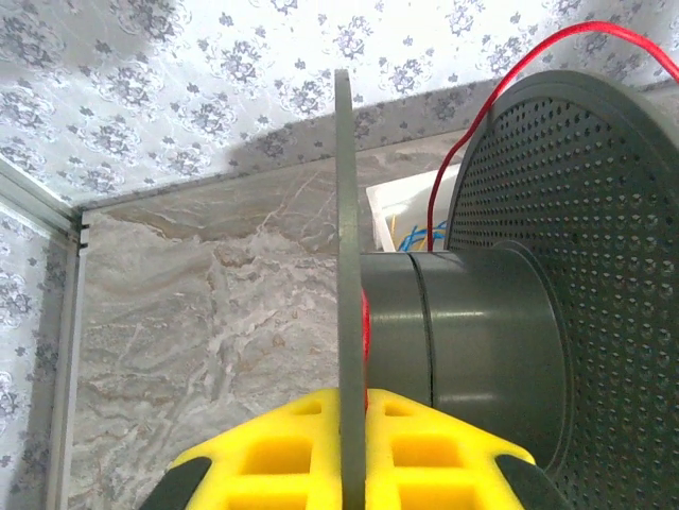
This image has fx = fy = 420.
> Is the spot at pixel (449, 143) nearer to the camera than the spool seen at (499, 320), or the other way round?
That's the spool seen at (499, 320).
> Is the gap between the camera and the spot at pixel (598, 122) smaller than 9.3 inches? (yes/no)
Yes
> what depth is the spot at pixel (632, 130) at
I'd estimate 94 millimeters.
